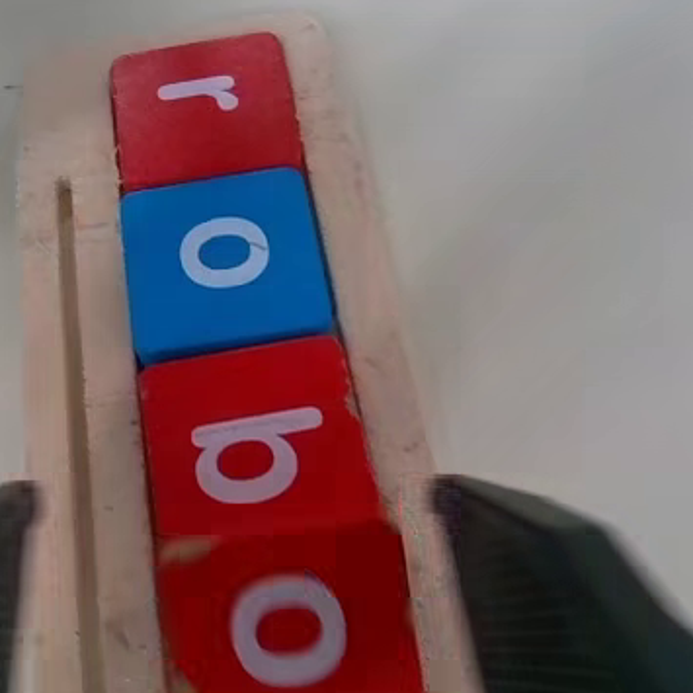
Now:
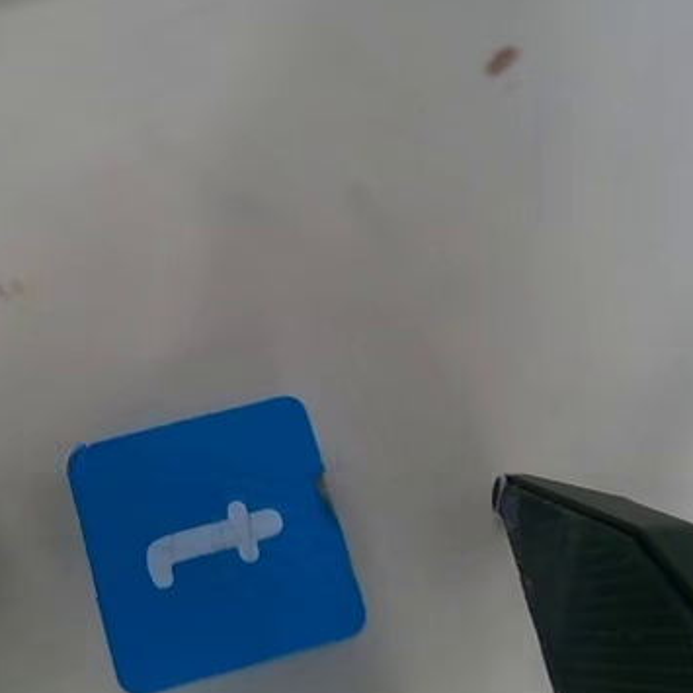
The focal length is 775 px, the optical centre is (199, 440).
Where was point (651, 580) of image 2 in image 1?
on the gripper
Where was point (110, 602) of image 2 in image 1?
moved
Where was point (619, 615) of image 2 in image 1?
on the gripper
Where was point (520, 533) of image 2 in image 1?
on the gripper
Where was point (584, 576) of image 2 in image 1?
on the gripper
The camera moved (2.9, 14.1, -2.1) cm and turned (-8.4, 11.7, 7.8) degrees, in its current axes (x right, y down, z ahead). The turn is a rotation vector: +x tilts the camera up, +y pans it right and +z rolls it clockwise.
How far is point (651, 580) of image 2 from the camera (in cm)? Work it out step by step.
Match in image 1: it moves with the camera, so can't triangulate
Depth ~ 6.9 cm
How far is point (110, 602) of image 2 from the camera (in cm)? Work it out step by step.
Match in image 1: it moved, so can't triangulate
Depth ~ 9.0 cm
